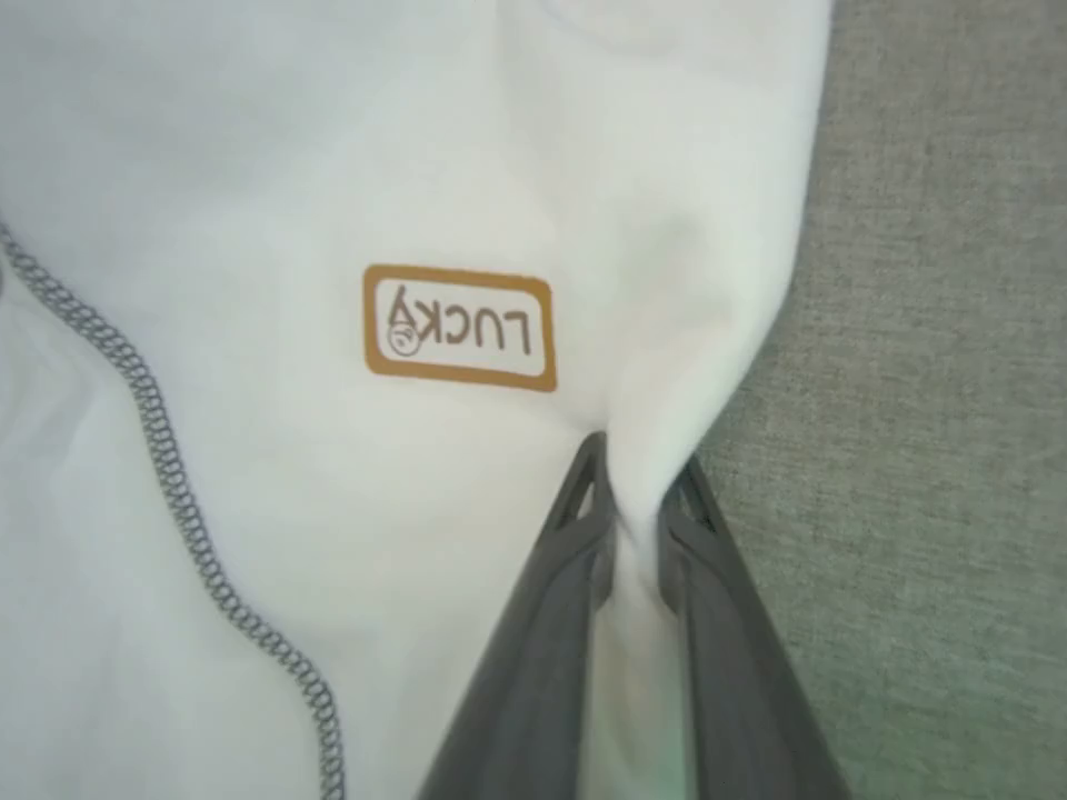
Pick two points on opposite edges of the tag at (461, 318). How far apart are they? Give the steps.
Physical size ≈ 2.2 cm
Edges: (455, 381), (466, 271)
Size in the image = √((466 − 455)² + (381 − 271)²) = 111 px
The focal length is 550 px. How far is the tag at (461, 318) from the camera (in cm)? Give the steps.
Distance from the camera = focal length × physical size ÷ size in the image = 550 × 2.2 ÷ 111 = 10.9 cm
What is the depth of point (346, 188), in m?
0.118
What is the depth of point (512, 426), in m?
0.106
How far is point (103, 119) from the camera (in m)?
0.125
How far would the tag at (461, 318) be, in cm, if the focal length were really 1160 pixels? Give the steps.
Distance from the camera = focal length × physical size ÷ size in the image = 1160 × 2.2 ÷ 111 = 23.0 cm
